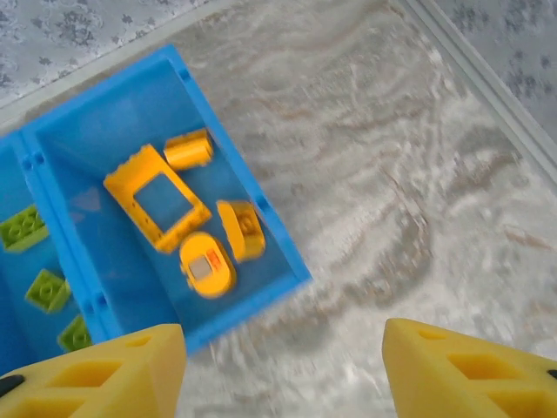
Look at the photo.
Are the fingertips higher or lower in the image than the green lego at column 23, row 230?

The fingertips are lower in the image.

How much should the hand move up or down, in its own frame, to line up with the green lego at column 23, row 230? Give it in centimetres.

In the end effector's frame, the vertical correction needed to align with the green lego at column 23, row 230 is 10.4 cm down.

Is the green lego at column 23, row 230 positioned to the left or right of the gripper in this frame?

The green lego at column 23, row 230? left.

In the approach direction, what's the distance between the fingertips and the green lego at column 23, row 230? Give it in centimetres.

The green lego at column 23, row 230: 25.2 cm.

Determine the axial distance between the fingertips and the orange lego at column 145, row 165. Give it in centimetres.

About 28.4 cm.

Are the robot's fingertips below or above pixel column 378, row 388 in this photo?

In the photo, the robot's fingertips are above pixel column 378, row 388.

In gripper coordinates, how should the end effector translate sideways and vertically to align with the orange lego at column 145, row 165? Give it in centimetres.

You'd move 14.5 cm to the left and 4.1 cm down.

